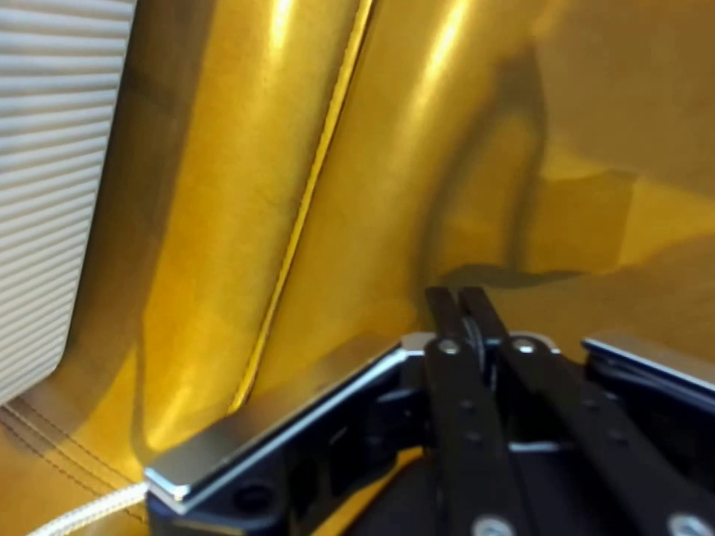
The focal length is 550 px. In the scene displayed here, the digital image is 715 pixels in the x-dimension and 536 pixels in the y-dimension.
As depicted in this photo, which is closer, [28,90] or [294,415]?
[294,415]

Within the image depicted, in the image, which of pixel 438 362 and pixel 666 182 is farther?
pixel 666 182

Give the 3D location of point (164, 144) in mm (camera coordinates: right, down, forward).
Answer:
(-74, -48, 211)

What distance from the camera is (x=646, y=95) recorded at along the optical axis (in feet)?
0.526

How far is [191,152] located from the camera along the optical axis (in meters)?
0.207

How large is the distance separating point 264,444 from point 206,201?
0.436ft

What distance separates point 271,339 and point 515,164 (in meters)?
0.120

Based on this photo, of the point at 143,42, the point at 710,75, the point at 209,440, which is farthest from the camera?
the point at 143,42

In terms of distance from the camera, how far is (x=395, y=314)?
8.13 inches

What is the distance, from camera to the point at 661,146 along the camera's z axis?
163 mm

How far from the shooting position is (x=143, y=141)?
0.703ft

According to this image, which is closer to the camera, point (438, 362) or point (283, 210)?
point (438, 362)

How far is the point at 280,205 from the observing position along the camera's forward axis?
0.204m

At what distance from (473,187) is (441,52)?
4.4 cm

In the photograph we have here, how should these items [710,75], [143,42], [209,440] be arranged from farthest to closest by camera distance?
[143,42], [710,75], [209,440]

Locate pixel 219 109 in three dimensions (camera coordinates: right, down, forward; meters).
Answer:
(-0.049, -0.057, 0.197)

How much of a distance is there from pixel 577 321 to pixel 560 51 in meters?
0.088

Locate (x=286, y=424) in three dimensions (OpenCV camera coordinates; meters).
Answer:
(-0.013, 0.029, 0.102)

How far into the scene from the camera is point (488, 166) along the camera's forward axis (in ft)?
0.587

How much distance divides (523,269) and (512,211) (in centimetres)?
2.1

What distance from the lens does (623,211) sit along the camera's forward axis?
17.2cm

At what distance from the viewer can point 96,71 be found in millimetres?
194

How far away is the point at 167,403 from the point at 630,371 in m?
0.191
